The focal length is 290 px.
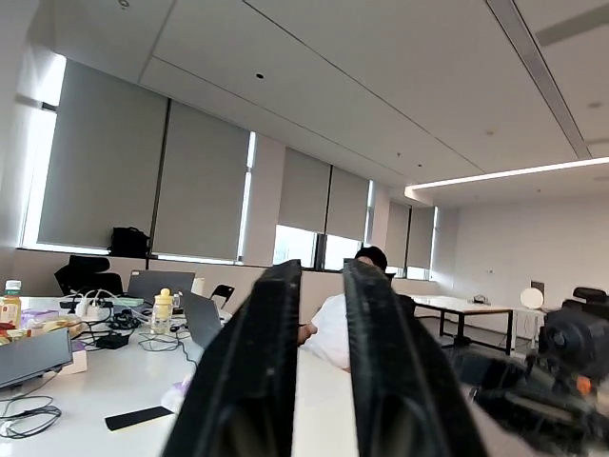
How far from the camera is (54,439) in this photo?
52.8 cm

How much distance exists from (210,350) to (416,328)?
4.5cm

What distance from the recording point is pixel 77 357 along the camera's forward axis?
2.626 feet

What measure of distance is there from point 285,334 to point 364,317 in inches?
0.72

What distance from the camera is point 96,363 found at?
87.8cm

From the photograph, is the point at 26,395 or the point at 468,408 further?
the point at 26,395

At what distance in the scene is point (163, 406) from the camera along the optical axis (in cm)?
68.9

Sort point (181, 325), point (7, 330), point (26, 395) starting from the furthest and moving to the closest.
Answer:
point (181, 325) → point (7, 330) → point (26, 395)

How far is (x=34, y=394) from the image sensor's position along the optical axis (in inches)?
26.21

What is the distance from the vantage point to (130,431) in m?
0.583

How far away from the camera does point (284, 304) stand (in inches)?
2.72

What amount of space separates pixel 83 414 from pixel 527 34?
2965mm

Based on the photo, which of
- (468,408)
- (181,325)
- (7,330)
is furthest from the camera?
(181,325)

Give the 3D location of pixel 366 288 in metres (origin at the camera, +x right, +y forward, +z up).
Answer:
(0.013, 0.074, -0.010)

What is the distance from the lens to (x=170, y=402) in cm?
68.3

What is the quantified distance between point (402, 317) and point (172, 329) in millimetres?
1394

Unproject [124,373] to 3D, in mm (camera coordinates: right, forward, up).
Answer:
(-545, 828, -360)

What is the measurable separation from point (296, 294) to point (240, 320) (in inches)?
0.59

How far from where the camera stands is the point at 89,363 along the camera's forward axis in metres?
0.872

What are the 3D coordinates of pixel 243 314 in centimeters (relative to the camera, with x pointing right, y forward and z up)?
(-1.7, 6.8, -1.6)

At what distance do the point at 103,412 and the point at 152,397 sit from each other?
10.7cm

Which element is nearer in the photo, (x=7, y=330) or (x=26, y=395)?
(x=26, y=395)
